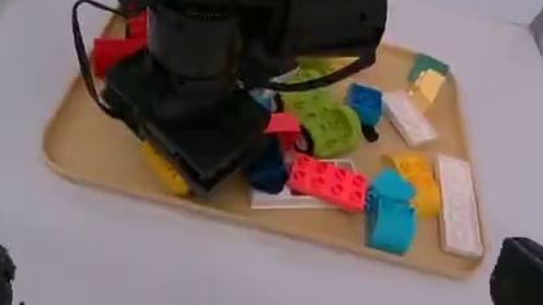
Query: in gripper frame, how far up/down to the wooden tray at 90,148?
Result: You'd move 6.3 inches down.
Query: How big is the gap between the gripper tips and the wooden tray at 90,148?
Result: Distance is 13.8 inches.
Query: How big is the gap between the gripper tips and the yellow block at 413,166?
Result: Distance is 15.4 inches.
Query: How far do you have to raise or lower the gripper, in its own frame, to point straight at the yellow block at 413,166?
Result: Move the gripper 7.7 inches down.
